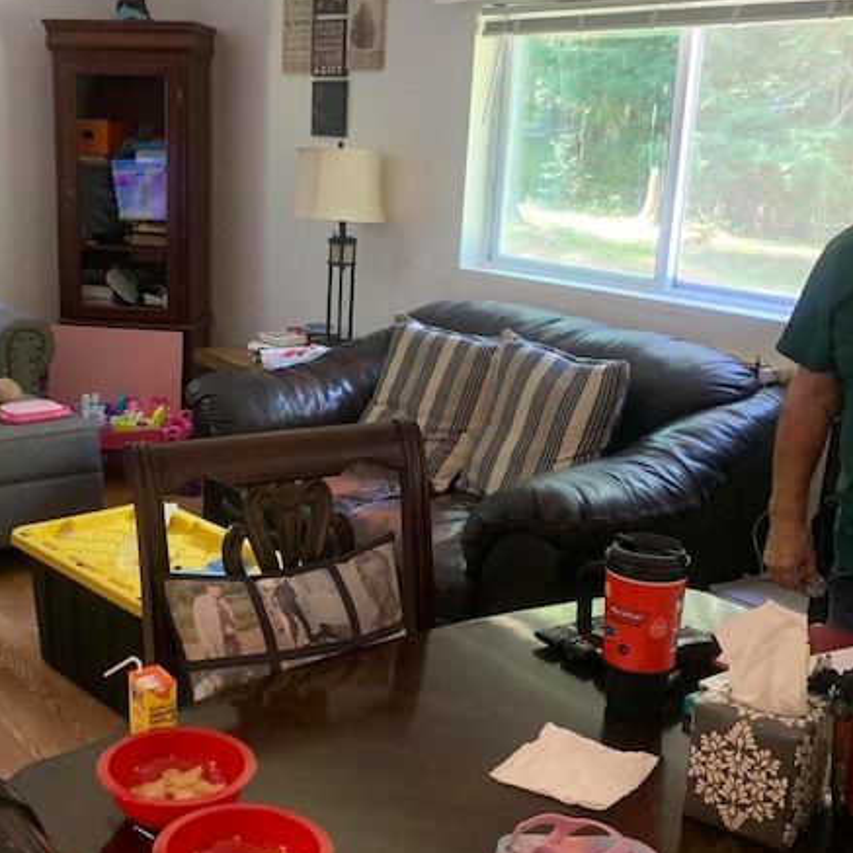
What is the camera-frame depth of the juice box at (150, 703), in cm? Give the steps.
Opposite edges: (152, 665), (152, 731)
True size across the line of sight ≈ 7.1 cm
Size in the image = 731 − 665 = 66 px
Focal length ≈ 1180 px
Depth = focal length × true size ÷ size in the image = 1180 × 7.1 ÷ 66 = 126.9 cm
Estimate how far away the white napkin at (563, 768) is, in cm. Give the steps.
Opposite edges: (490, 778), (658, 757)
True size across the line of sight ≈ 16.2 cm
Size in the image = √((658 − 490)² + (778 − 757)²) = 169 px
Depth = focal length × true size ÷ size in the image = 1180 × 16.2 ÷ 169 = 113.1 cm
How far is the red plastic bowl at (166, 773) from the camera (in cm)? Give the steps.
Opposite edges: (110, 797), (243, 742)
True size across the line of sight ≈ 13.2 cm
Size in the image = √((243 − 110)² + (797 − 742)²) = 144 px
Depth = focal length × true size ÷ size in the image = 1180 × 13.2 ÷ 144 = 108.2 cm
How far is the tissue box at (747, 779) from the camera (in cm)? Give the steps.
Opposite edges: (701, 692), (788, 849)
True size across the line of sight ≈ 15.4 cm
Size in the image = √((788 − 701)² + (849 − 692)²) = 179 px
Depth = focal length × true size ÷ size in the image = 1180 × 15.4 ÷ 179 = 101.5 cm
